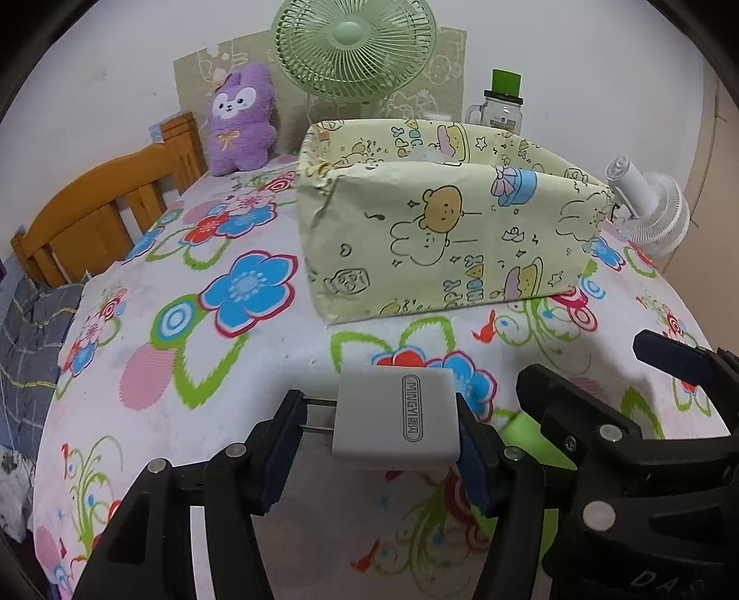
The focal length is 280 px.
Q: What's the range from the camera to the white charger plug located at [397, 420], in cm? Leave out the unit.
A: 9.6
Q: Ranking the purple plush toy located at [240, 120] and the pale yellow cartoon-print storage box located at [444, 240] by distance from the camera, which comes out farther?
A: purple plush toy
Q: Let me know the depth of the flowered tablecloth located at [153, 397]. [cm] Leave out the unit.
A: 14.0
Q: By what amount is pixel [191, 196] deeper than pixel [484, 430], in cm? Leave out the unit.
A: 27.9
